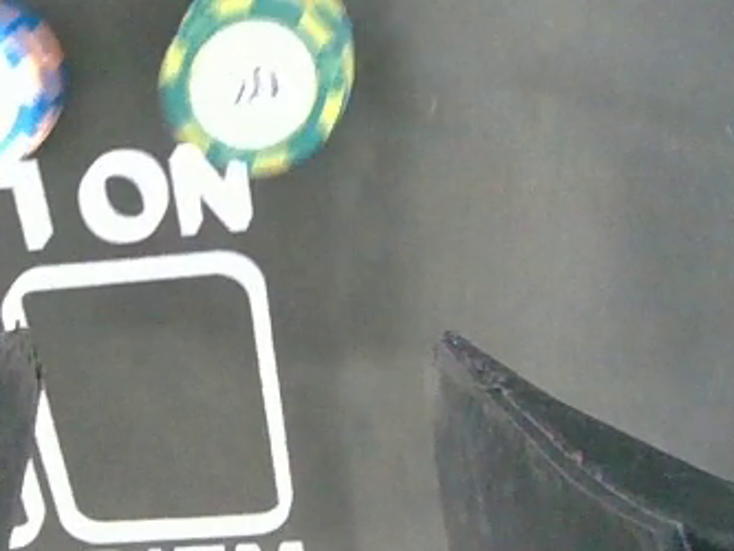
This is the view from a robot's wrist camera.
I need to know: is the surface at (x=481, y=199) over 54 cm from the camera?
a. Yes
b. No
b
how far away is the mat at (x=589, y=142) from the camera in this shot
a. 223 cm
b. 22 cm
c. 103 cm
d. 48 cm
b
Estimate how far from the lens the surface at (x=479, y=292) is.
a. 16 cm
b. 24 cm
b
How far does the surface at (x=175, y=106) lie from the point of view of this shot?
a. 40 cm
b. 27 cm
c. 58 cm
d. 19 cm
d
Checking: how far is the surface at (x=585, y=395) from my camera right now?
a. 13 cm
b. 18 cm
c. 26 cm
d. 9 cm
c
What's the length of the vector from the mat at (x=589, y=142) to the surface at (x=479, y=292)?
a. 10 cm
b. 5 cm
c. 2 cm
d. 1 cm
b
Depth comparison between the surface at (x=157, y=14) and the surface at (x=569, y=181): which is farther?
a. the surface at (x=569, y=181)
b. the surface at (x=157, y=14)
a
